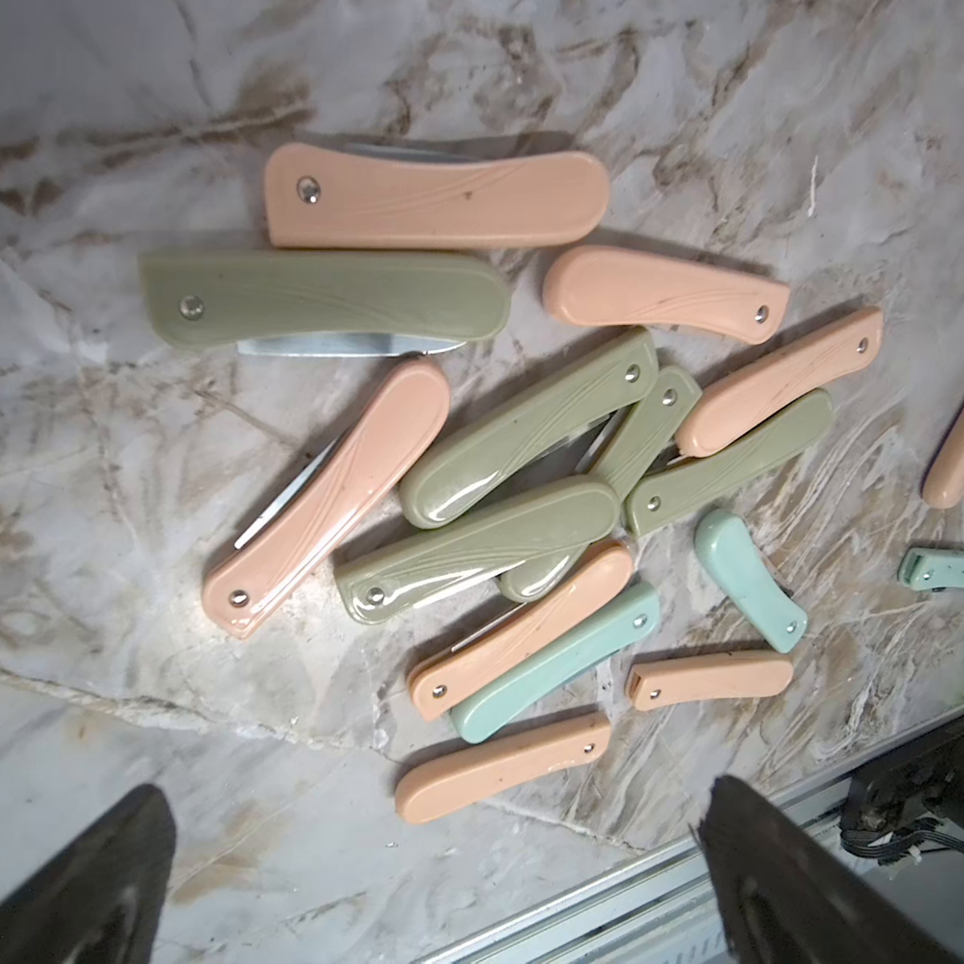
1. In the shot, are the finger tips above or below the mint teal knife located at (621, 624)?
below
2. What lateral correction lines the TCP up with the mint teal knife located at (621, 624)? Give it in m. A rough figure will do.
right 0.07 m
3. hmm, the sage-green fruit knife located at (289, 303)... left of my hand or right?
left
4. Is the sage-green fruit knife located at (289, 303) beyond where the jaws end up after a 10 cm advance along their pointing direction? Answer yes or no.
no
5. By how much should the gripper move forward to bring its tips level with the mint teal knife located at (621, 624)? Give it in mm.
113 mm
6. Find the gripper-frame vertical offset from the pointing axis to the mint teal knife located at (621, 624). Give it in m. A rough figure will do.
down 0.05 m
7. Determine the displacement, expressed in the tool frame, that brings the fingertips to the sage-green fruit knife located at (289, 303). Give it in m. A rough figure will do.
left 0.04 m, then up 0.07 m, then forward 0.08 m
